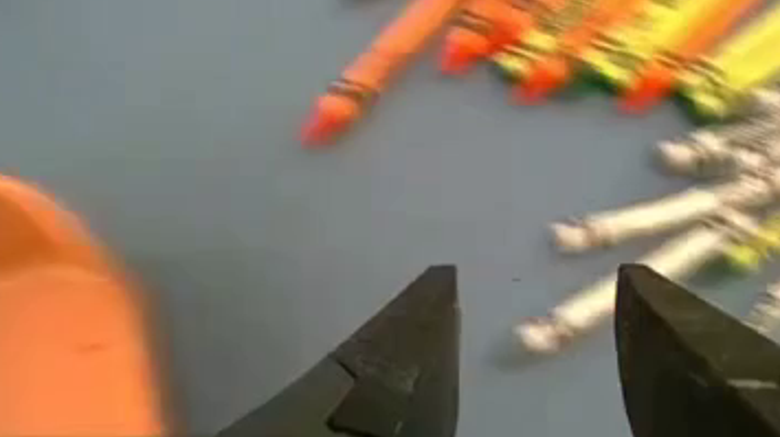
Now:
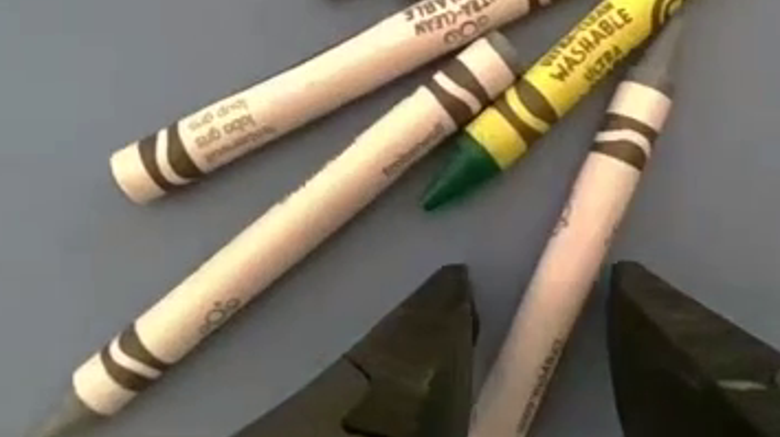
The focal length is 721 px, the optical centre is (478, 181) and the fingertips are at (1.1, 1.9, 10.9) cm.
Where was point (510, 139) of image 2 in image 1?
[752, 261]
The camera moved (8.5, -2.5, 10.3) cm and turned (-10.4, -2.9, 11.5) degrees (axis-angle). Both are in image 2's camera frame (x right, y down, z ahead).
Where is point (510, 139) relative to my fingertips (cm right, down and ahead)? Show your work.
In image 1: (752, 261)
Lens distortion: small
Without the rotation = (752, 261) rotated by (10.4, 2.9, -11.5) degrees = (793, 69)
Parallax in x = 793 - 510 = 283 px
Pixels from centre = 793 - 478 = 315 px
Depth = (focal length * move right - pixels from centre * move ahead) / parallax = (721 * 8.5 - 315 * 10.3) / 283 = (6128.5 - 3244.5) / 283 = 2884 / 283 = 10.2 cm
Right of the camera = (x - centre x) * depth / focal length = (510 - 478) * 10.2 / 721 = 0.5 cm
Down from the camera = (y - centre y) * depth / focal length = (139 - 181) * 10.2 / 721 = -0.6 cm
From the fingertips = (right, down, depth) - fingertips = (0.5, -0.6, 10.2) - (1.1, 1.9, 10.9) = (-0.6, -2.5, -0.7) cm
Between the fingers? no
